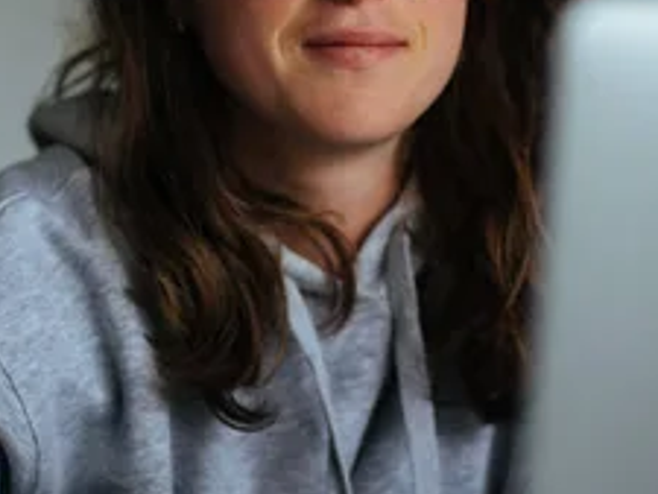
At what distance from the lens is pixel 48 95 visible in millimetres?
1528

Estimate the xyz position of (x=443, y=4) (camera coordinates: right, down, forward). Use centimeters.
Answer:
(7, -15, 134)

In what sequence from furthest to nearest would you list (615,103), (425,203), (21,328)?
(425,203)
(21,328)
(615,103)

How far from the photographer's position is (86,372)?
1.25 meters

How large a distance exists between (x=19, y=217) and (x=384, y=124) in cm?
23

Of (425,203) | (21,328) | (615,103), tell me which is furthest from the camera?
(425,203)

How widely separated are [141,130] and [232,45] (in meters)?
0.08

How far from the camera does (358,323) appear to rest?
137 cm

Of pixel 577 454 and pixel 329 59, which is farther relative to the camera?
pixel 329 59

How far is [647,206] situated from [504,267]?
80cm

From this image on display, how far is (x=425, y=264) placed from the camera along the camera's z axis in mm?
1412

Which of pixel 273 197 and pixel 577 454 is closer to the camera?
pixel 577 454

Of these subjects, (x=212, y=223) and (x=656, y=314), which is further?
(x=212, y=223)

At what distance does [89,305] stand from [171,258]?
0.05m

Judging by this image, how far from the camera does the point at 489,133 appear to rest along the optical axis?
1480mm

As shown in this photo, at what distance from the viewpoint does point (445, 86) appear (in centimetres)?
148

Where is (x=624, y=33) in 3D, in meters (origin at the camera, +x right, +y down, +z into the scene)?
(0.08, -0.06, 0.59)

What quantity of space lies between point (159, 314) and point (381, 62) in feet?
0.66

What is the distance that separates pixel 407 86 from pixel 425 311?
0.15 metres

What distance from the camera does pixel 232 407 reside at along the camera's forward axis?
128 centimetres

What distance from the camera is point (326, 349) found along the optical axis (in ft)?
4.48

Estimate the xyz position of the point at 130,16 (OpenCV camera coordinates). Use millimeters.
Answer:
(-129, -150, 1434)

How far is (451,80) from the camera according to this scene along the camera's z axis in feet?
4.93
